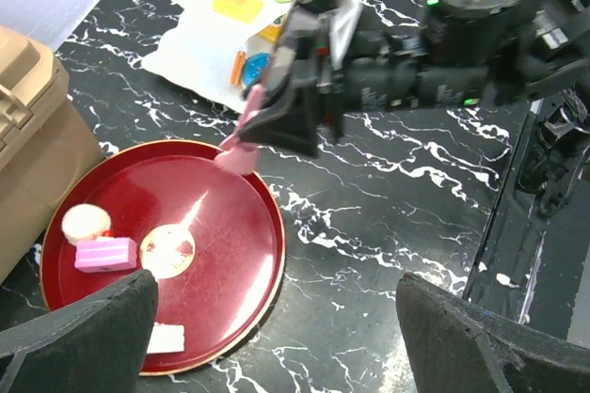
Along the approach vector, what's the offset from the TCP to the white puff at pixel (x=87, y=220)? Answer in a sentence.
Along the tool axis, the white puff at pixel (x=87, y=220) sits beyond the tool tip by 25.1 centimetres.
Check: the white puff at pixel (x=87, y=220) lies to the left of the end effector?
yes
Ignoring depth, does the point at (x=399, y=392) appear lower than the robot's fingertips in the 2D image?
Yes.
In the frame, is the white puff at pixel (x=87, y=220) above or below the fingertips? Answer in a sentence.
In the frame, the white puff at pixel (x=87, y=220) is above the fingertips.
